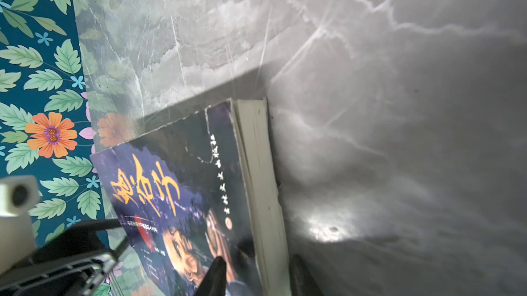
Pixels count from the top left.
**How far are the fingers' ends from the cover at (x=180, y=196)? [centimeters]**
5.6

